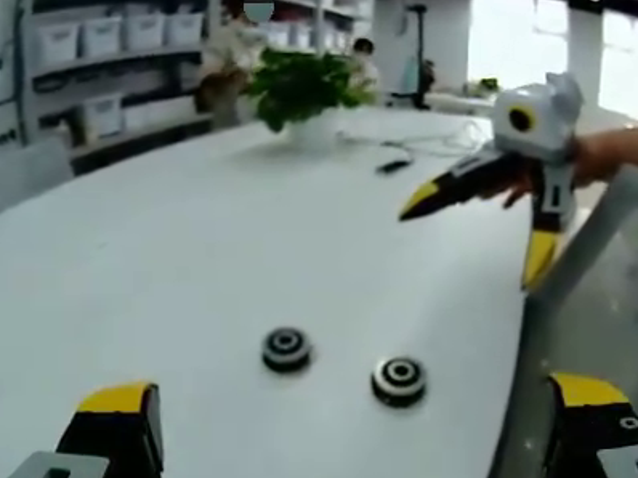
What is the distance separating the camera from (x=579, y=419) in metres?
0.065

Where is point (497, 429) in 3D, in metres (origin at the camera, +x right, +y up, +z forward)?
(0.132, -0.148, 0.205)

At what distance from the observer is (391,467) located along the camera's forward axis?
19.2 cm

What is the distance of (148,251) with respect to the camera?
0.471 metres

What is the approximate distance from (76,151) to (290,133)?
5.575 feet

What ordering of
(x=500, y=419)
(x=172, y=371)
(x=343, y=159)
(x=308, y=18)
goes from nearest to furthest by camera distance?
(x=500, y=419) → (x=172, y=371) → (x=343, y=159) → (x=308, y=18)

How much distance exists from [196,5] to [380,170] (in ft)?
8.727

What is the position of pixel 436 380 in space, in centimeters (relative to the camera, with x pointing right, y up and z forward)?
(9.7, -12.1, 25.8)

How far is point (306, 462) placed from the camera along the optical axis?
0.200 metres

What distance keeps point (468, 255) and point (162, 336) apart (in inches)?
15.27

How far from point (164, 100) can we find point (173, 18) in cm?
67.2

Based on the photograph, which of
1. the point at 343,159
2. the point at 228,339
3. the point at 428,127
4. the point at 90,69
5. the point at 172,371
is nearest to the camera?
the point at 172,371

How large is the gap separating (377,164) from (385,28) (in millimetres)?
4746

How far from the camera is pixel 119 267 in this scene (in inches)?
16.98

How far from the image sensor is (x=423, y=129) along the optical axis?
1289mm

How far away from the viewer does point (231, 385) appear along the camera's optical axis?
26.3 centimetres

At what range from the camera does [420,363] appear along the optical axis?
0.254 metres

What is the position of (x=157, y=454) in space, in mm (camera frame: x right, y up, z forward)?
(-46, -60, 73)

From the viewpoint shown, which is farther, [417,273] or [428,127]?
[428,127]

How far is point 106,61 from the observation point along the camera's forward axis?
1.665m

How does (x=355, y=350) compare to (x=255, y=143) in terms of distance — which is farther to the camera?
(x=255, y=143)

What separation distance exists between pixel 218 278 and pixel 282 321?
11.6 cm
